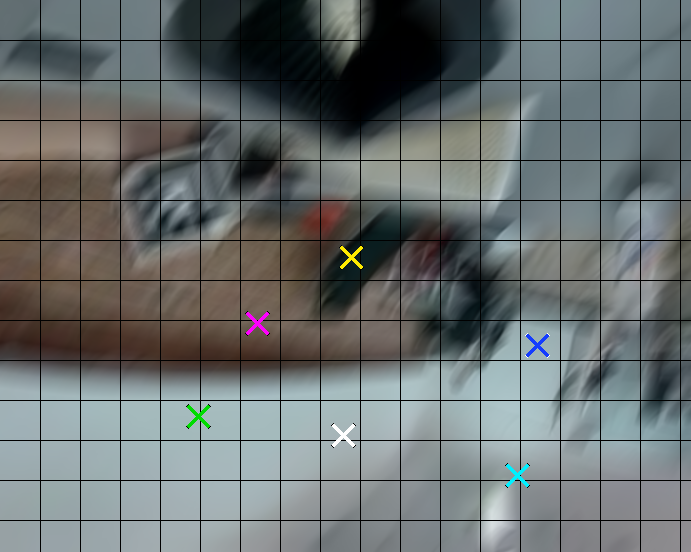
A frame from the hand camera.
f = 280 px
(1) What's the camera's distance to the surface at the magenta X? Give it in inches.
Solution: 46.7
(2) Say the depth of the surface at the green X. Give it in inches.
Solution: 32.9
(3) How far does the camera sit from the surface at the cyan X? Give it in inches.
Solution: 133.4
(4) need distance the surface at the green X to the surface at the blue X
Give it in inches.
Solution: 184.6
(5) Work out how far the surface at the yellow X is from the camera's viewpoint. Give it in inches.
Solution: 46.3
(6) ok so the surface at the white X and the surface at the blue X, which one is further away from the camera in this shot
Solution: surface at the blue X
